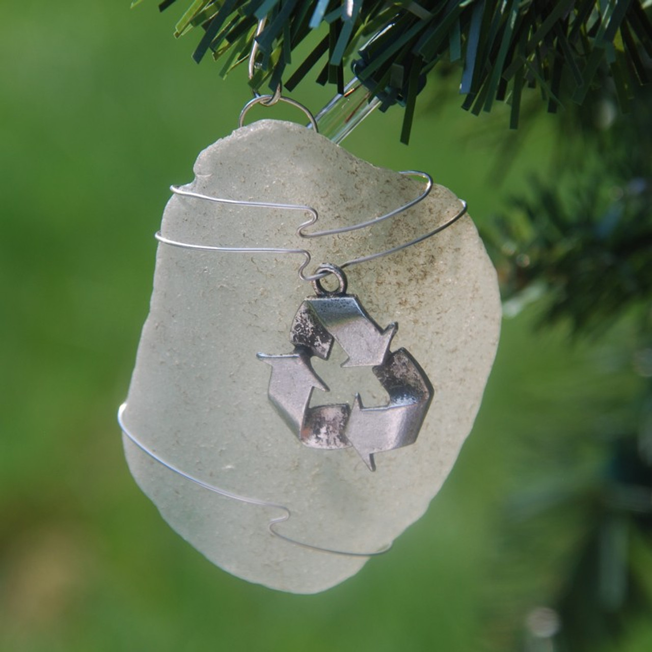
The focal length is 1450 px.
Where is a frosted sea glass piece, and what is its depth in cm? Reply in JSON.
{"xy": [256, 316], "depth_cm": 16.7}
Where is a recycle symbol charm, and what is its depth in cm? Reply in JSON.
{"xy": [361, 353], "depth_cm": 16.1}
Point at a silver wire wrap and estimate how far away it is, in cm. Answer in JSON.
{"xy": [316, 233], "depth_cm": 16.2}
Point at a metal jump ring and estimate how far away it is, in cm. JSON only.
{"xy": [274, 101], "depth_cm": 16.0}
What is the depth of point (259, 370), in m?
0.17
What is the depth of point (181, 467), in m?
0.17
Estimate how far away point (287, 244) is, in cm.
16.4
